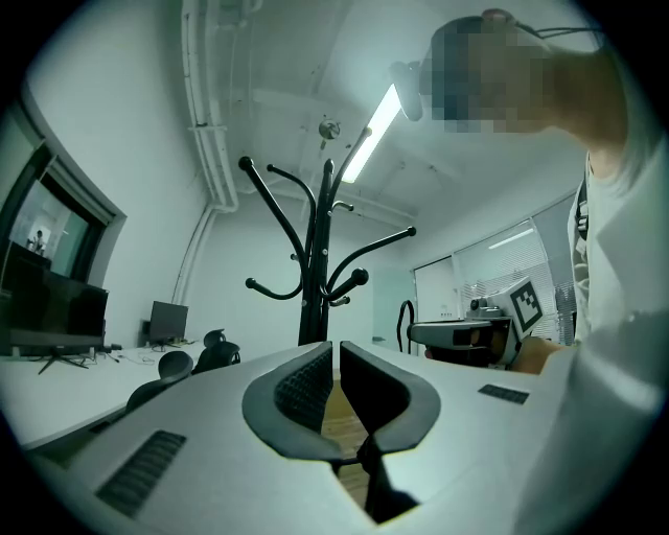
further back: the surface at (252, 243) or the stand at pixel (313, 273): The surface at (252, 243).
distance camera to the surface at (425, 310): 2.80m.
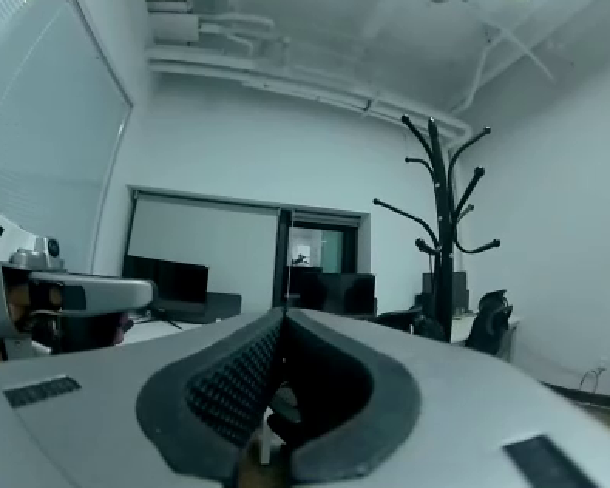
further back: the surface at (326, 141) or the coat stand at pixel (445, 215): The surface at (326, 141).
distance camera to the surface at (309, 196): 2.17m.
